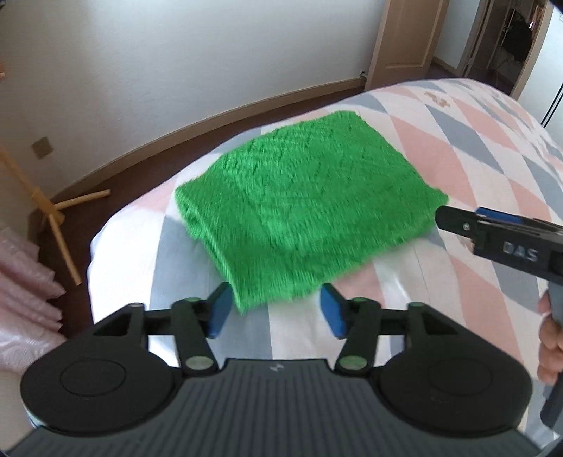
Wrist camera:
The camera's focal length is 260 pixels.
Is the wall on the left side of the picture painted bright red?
No, the wall on the left is a plain pale grey, not bright red.
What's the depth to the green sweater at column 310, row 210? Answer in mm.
243 mm
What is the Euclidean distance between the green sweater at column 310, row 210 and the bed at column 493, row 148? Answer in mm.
484 mm
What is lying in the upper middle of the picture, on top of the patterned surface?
A green piece of fabric
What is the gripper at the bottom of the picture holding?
The gripper at the bottom isn't holding anything; its jaws are open and empty.
